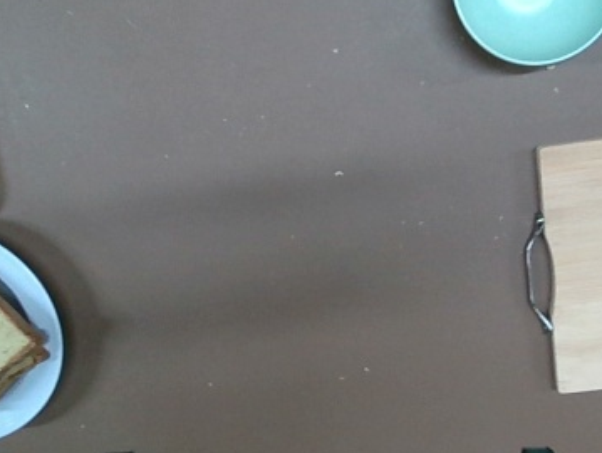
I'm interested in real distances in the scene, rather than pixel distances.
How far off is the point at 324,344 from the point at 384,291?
8.1 cm

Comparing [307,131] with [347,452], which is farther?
[347,452]

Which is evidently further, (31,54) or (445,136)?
(31,54)

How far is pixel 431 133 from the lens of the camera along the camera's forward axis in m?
0.57

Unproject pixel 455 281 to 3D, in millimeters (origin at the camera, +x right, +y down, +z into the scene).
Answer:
(146, 51, 599)

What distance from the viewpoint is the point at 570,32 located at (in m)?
0.51

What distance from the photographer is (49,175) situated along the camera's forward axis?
64.1 cm

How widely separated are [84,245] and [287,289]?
0.659ft

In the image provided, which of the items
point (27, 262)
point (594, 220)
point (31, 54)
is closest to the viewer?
point (594, 220)

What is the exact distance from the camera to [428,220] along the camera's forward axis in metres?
0.59

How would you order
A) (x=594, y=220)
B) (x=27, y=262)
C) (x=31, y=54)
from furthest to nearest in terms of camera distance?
(x=27, y=262) → (x=31, y=54) → (x=594, y=220)

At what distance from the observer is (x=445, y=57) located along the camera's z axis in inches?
21.94

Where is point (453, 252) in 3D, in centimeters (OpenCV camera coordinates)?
(14.3, 2.4, 59.3)

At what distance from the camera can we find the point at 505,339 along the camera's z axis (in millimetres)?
603

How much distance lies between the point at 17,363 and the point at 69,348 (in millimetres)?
63

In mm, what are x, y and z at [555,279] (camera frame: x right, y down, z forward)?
(233, 48, 572)

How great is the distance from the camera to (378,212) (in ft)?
1.96

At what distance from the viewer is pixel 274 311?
634 mm

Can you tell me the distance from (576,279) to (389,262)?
0.17 meters

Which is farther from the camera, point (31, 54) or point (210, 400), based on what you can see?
point (210, 400)

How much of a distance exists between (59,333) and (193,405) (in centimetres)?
14.7

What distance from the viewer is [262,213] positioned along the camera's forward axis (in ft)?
2.02

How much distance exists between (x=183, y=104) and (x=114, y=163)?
3.45 inches
